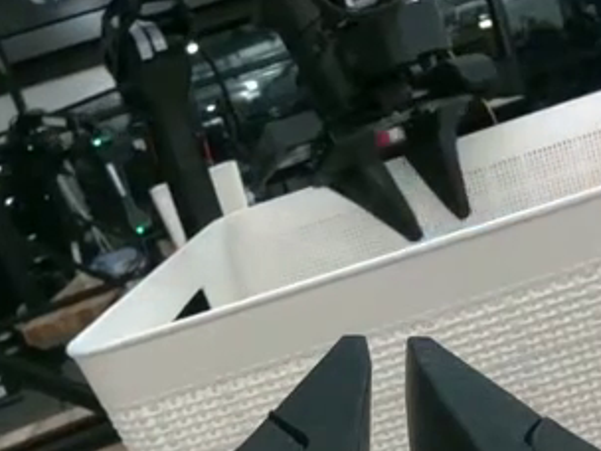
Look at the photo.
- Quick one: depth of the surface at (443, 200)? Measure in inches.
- That's 17.6 inches.
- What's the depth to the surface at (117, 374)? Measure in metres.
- Close to 0.219 metres.
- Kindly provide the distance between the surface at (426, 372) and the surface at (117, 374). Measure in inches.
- That's roughly 6.1 inches.
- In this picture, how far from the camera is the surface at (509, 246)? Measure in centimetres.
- About 19.7 centimetres from the camera.
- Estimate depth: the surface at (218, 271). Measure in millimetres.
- 444 millimetres or so.
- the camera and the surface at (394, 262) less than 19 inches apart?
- yes
